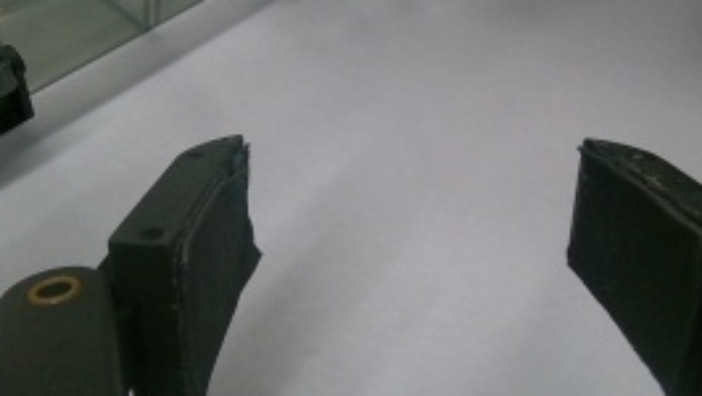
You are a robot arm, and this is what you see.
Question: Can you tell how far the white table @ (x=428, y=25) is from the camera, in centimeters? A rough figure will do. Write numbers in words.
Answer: twenty-one centimetres

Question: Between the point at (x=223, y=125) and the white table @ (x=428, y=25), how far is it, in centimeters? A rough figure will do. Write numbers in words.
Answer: nine centimetres

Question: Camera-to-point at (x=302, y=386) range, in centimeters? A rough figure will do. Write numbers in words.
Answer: thirteen centimetres

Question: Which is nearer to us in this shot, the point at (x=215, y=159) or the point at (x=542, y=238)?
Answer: the point at (x=215, y=159)

